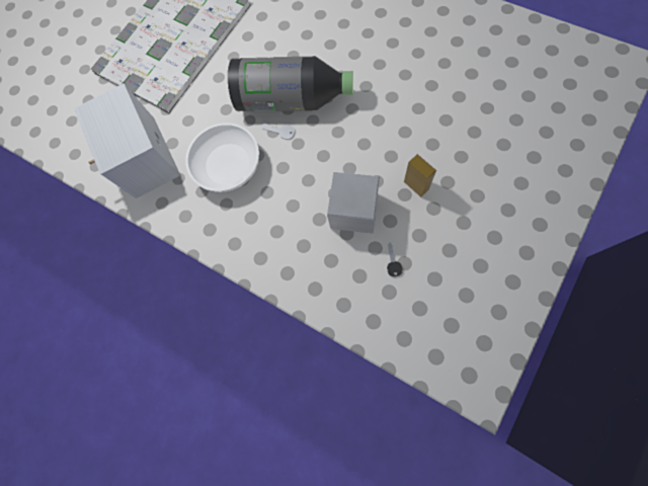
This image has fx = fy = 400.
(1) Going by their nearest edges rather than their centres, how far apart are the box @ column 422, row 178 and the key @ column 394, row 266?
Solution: approx. 7.1 cm
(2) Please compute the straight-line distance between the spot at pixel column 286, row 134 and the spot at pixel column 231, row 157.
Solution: approx. 8.0 cm
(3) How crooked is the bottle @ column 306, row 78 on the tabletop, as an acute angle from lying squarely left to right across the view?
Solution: approx. 3 deg
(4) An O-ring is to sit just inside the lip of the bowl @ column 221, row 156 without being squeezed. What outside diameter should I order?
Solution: approx. 9.0 cm
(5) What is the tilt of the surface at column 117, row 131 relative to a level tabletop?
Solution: approx. 0 deg
